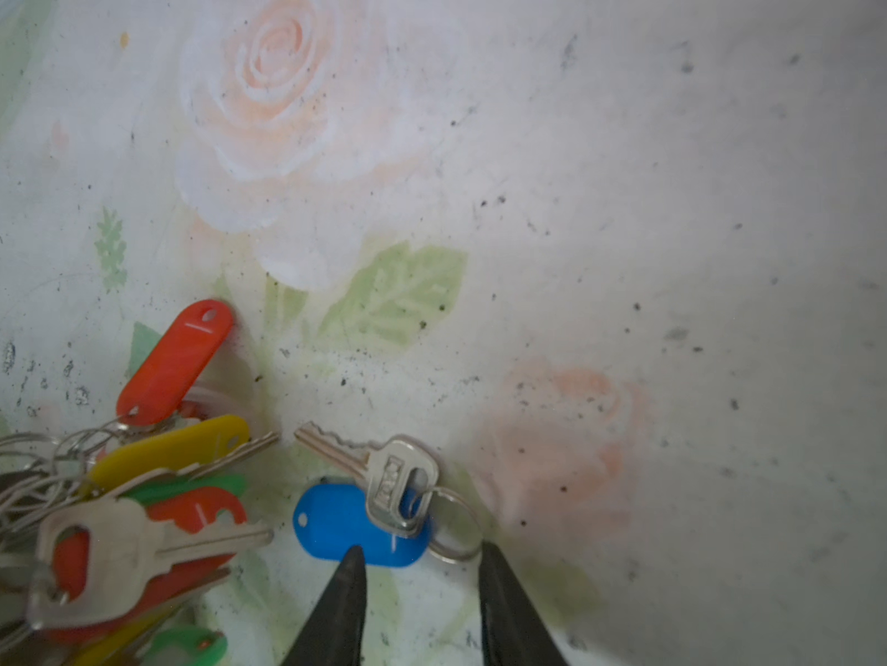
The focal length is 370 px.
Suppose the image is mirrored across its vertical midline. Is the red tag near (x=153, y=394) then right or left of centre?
Right.
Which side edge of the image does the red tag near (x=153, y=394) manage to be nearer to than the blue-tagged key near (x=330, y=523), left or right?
Left.
